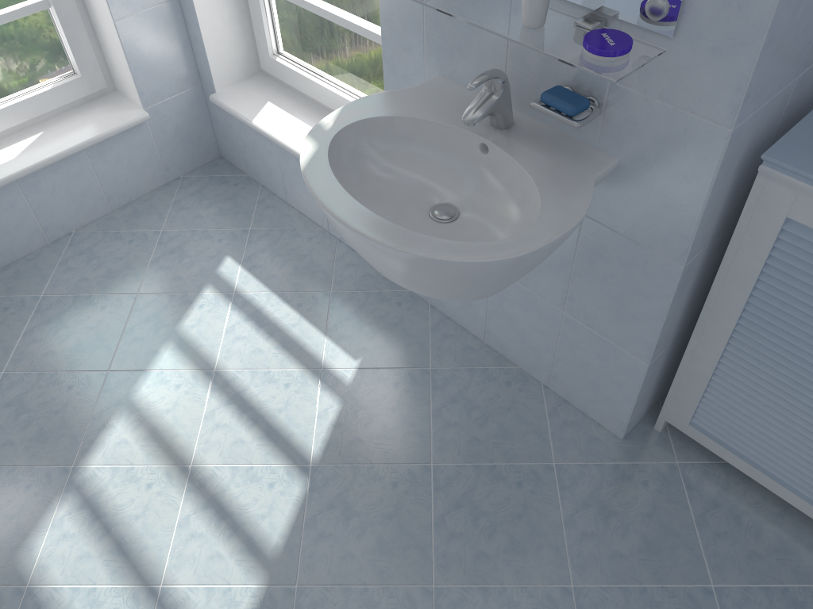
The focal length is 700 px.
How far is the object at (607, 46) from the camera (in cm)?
121.5
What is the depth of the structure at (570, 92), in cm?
141.4
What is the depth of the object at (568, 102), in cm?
139.7
